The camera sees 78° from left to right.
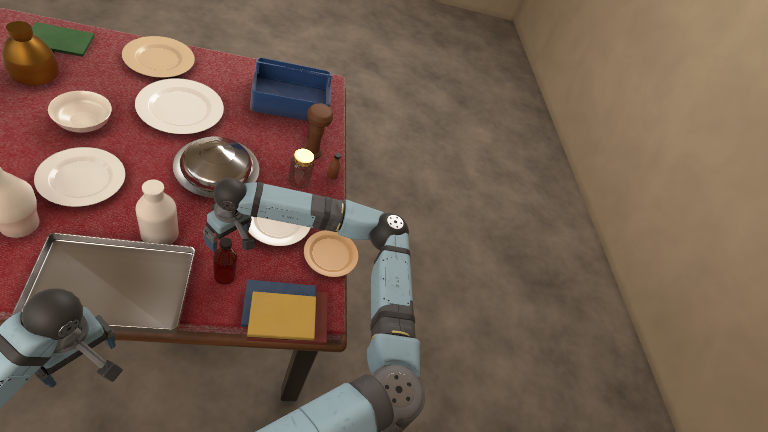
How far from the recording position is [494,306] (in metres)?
2.552

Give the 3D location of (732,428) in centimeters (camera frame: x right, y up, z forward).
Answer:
(155.2, -94.6, 212.2)

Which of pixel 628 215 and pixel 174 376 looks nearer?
pixel 174 376

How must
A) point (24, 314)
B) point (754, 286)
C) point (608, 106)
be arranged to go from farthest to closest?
point (608, 106)
point (754, 286)
point (24, 314)

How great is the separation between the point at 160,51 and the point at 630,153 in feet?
8.651

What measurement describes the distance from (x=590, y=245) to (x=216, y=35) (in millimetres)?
2874

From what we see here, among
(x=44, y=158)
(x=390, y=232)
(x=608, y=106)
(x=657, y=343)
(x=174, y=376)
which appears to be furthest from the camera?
(x=608, y=106)

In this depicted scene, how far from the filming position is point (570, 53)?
368.2cm

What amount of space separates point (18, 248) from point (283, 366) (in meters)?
1.099

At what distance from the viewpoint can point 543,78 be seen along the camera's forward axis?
158.07 inches

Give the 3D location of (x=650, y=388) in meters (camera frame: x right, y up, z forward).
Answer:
(1.403, -0.908, 2.508)

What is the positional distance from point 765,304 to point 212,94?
2462mm

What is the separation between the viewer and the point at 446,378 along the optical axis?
7.312 ft

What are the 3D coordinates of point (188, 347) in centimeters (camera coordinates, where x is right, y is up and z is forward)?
(-81.9, -55.1, 199.7)

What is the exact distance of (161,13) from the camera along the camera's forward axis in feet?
10.745

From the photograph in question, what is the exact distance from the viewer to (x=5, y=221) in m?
1.228

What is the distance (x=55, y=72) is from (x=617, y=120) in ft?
9.889

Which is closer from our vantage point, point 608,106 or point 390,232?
point 390,232

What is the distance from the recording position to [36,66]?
1.587 metres

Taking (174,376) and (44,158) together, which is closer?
(44,158)

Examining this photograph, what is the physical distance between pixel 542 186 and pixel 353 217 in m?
2.411

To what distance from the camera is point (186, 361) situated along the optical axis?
1.961m

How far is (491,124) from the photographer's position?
354.6cm
